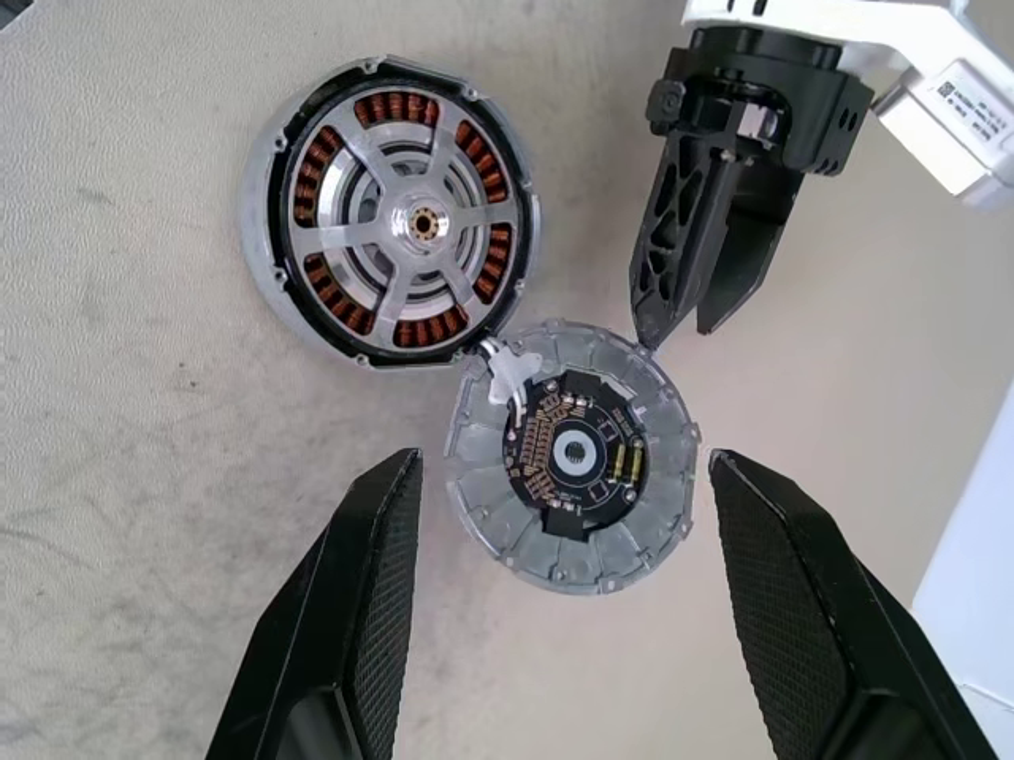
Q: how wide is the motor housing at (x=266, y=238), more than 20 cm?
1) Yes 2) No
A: 2
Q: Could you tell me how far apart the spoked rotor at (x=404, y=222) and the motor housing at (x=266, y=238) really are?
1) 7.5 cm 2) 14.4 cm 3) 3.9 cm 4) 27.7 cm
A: 3
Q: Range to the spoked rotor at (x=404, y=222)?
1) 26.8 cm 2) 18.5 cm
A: 2
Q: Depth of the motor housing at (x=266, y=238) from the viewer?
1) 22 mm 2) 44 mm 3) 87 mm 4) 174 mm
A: 4
